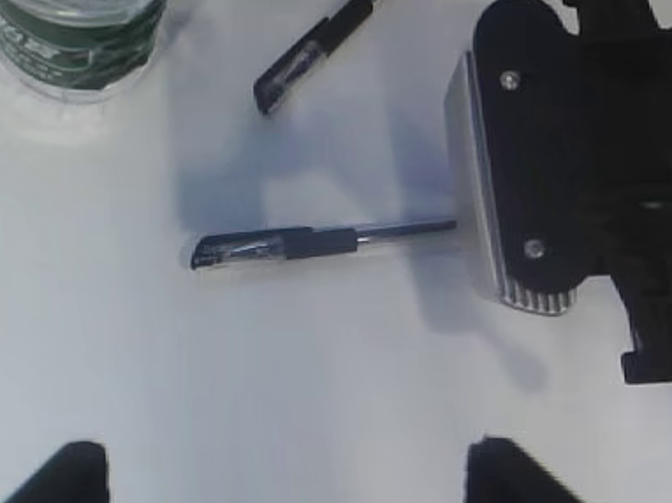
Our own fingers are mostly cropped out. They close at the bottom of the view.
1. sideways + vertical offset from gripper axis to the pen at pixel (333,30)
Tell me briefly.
Shift 21 millimetres right and 38 millimetres up.
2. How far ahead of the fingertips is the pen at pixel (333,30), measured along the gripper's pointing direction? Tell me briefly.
273 millimetres in the pointing direction.
